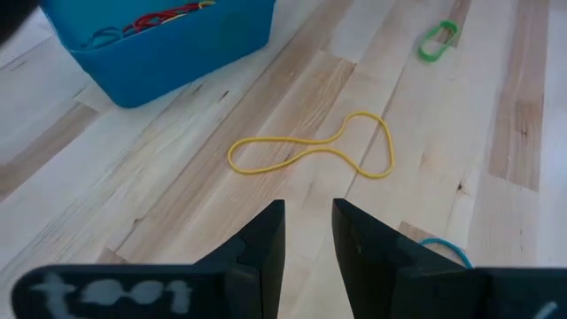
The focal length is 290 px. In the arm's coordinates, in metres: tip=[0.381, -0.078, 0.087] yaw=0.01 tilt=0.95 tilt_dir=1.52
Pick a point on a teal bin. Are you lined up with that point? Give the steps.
Teal bin: at (151, 62)
Spot straight below the gripper: (289, 273)
Error right in the picture ≈ -0.116 m
Error up in the picture ≈ 0.150 m
Picture right, in the arm's axes = (cos(yaw), sin(yaw)) = (cos(0.01), sin(0.01)) = (1.000, 0.010)
Picture up, in the arm's axes = (-sin(yaw), cos(yaw)) = (-0.010, 1.000)
Move = error right × picture right + error up × picture up = -0.116 × (1.000, 0.010) + 0.150 × (-0.010, 1.000) = (-0.118, 0.149) m
New position = tip + move = (0.381, -0.078) + (-0.118, 0.149) = (0.263, 0.071) m
Length of the move = √((-0.118)² + 0.149²) = 0.190 m
Lined up (within 0.02 m)? 0.190 ≥ 0.02, so no
